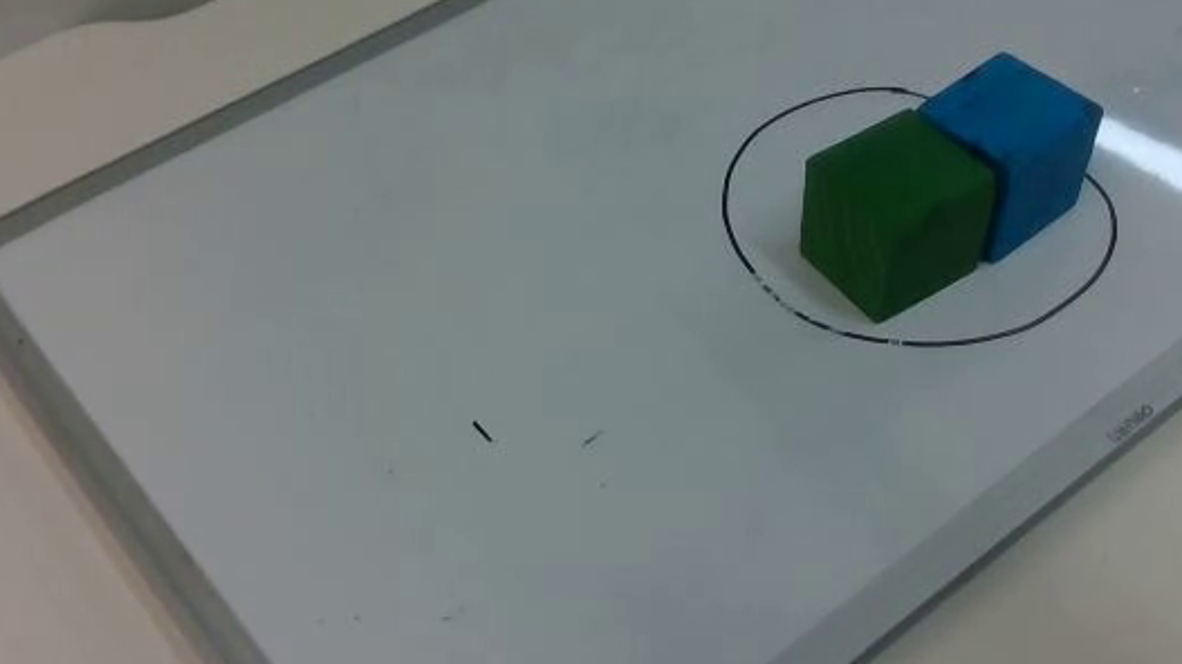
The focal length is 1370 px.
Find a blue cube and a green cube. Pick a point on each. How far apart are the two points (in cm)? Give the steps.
Blue cube: pixel (1005, 113), depth ≈ 51.8 cm
Green cube: pixel (900, 198), depth ≈ 49.4 cm
Gap across the image ≈ 5.7 cm
Depth gap = 51.8 - 49.4 = 2.4 cm
Total distance = sqrt(gap across the image^2 + depth gap^2) = sqrt(5.7^2 + 2.4^2) = 6.2 cm
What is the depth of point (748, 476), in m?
0.482
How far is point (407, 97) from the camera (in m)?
0.640
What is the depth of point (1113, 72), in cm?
61.3
